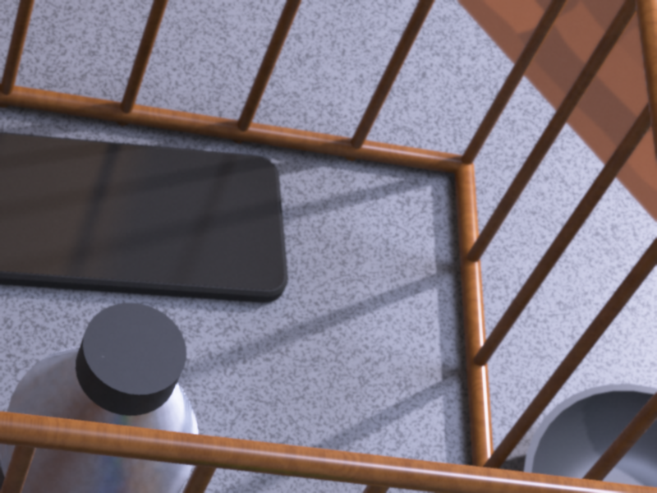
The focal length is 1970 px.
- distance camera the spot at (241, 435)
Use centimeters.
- 74.7 centimetres
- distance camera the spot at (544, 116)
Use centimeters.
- 87.6 centimetres
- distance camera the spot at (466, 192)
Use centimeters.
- 82.8 centimetres
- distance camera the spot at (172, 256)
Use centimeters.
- 77.2 centimetres
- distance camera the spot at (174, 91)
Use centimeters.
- 82.6 centimetres
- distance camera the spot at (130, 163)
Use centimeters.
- 79.0 centimetres
